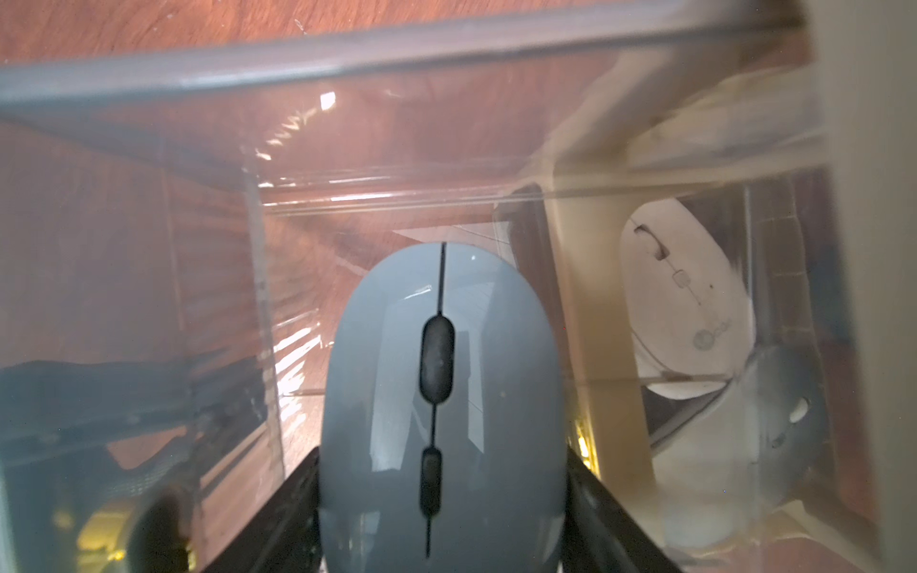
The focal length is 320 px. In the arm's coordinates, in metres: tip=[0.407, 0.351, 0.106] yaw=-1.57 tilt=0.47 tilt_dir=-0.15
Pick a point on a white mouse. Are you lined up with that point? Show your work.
White mouse: pixel (444, 462)
Spot straight below the gripper: (449, 467)
Gap right in the image ≈ -0.003 m
Gap up in the image ≈ 0.012 m
Image right, in the arm's axes = (cos(yaw), sin(yaw)) = (cos(-1.57), sin(-1.57)) = (0.001, -1.000)
Image up, in the arm's axes = (-sin(yaw), cos(yaw)) = (1.000, 0.001)
Move = gap right · image right + gap up · image up = -0.003 · (0.001, -1.000) + 0.012 · (1.000, 0.001) = (0.012, 0.003) m
Goal = tip + move = (0.407, 0.351) + (0.012, 0.003) = (0.419, 0.354) m
Distance to move = √(0.012² + 0.003²) = 0.012 m
Lined up (within 0.02 m)? 0.012 < 0.02, so yes
